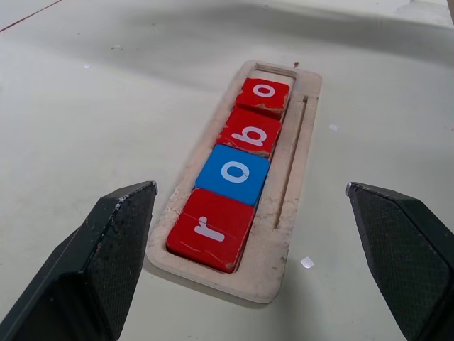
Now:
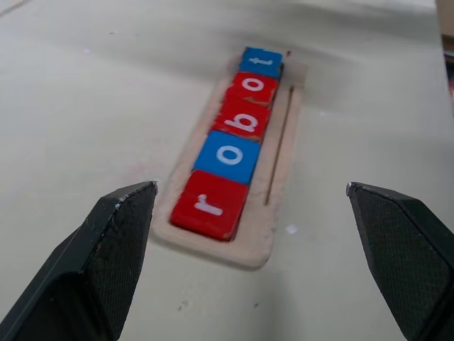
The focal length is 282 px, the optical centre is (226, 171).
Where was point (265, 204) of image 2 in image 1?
[274, 229]
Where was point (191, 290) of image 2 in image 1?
[186, 329]
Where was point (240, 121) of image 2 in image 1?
[248, 134]
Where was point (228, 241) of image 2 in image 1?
[231, 272]
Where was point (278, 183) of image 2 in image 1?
[289, 204]
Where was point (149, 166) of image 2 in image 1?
hidden
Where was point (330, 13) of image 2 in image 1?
[345, 22]
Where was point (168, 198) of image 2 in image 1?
[165, 220]
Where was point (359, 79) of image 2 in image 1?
[378, 90]
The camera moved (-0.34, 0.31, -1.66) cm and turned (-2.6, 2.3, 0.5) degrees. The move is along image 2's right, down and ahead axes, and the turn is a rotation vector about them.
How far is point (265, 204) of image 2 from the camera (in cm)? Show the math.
Match in image 1: (274, 229)
Lens distortion: small
Without the rotation = (274, 229) rotated by (2.6, -2.3, -0.5) degrees = (263, 215)
Parallax in y = 215 - 204 = 11 px
Pixels from centre = 215 - 171 = 44 px
Depth = (focal length * move down - pixels from centre * move ahead) / parallax = (282 * 0.31 - 44 * (-1.66)) / 11 = (87.42 - (-73.04)) / 11 = 160.46 / 11 = 14.6 cm
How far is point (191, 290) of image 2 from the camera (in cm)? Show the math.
Match in image 1: (186, 329)
Lens distortion: small
Without the rotation = (186, 329) rotated by (2.6, -2.3, -0.5) degrees = (177, 314)
Parallax in y = 314 - 290 = 24 px
Pixels from centre = 314 - 171 = 143 px
Depth = (focal length * move down - pixels from centre * move ahead) / parallax = (282 * 0.31 - 143 * (-1.66)) / 24 = (87.42 - (-237.38)) / 24 = 324.8 / 24 = 13.5 cm
